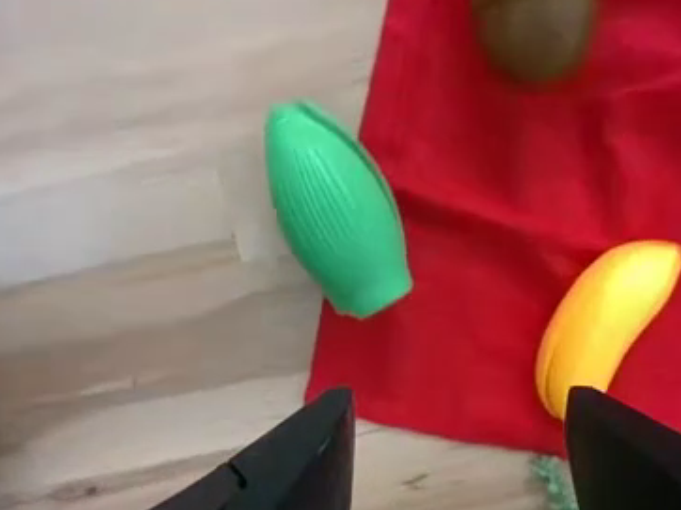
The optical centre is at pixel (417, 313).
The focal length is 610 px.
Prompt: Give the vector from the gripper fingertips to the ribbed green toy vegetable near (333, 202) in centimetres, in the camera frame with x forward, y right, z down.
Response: 12.6, -4.2, -6.1

